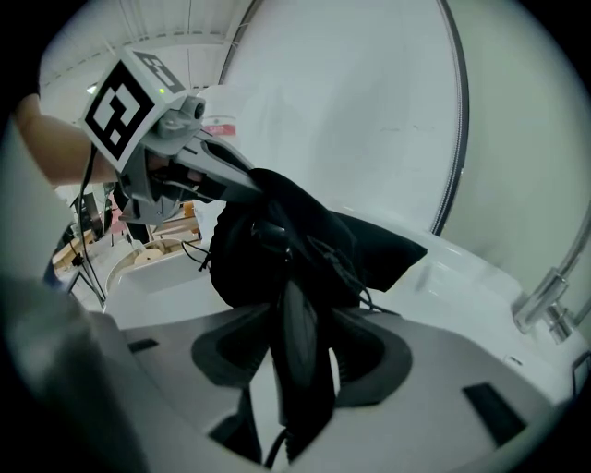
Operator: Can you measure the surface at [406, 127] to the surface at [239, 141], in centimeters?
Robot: Just about 74.8 cm.
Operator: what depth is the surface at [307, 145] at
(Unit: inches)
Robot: 17.3 in, roughly.
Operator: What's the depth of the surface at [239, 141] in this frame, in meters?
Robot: Maybe 0.635 m.
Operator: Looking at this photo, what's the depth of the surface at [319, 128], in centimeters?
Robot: Close to 37.4 cm.
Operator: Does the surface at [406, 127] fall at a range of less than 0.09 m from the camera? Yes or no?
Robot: no
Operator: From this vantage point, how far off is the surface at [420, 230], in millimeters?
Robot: The camera is 225 mm from the surface at [420, 230].
